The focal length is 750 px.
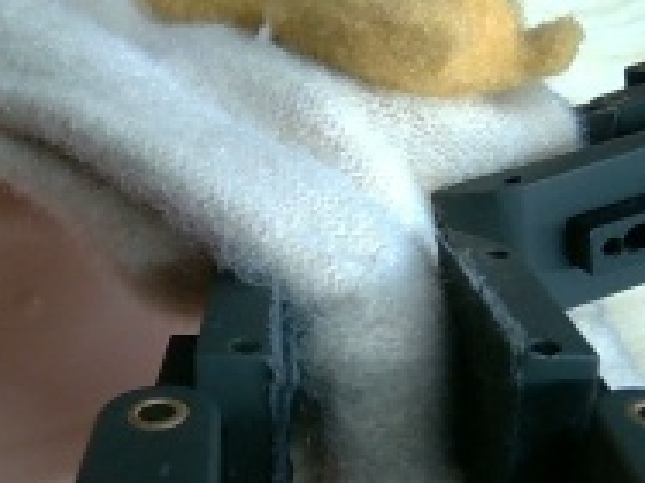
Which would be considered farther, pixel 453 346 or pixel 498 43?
pixel 498 43

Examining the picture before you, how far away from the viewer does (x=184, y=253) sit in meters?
0.092

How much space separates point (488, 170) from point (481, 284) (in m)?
0.053

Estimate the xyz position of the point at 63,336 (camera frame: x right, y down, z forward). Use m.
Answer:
(-0.065, 0.024, 0.187)

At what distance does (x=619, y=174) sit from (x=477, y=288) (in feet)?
0.175

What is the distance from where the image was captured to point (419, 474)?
86 mm

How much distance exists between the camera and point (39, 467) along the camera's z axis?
174mm

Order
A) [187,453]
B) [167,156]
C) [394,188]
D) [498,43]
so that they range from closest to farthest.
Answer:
1. [187,453]
2. [167,156]
3. [394,188]
4. [498,43]

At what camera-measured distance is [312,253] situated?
8.5 cm

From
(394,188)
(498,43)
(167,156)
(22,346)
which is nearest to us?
(167,156)

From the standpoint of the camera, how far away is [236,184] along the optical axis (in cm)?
8.4

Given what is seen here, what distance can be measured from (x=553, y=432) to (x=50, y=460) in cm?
14.0

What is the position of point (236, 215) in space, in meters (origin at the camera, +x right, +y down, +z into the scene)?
(-0.010, -0.003, 0.084)

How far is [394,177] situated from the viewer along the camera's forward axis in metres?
0.114

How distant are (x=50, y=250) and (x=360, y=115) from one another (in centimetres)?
10.5

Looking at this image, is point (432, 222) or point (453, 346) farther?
point (432, 222)

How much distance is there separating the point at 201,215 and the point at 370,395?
0.028m

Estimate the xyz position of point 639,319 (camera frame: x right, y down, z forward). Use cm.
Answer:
(15.3, 3.8, 36.5)

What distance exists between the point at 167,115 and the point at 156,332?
0.124 meters

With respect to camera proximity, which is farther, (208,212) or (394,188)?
(394,188)

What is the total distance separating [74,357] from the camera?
187 millimetres

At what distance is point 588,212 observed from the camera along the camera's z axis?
125mm

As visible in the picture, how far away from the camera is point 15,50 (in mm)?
91
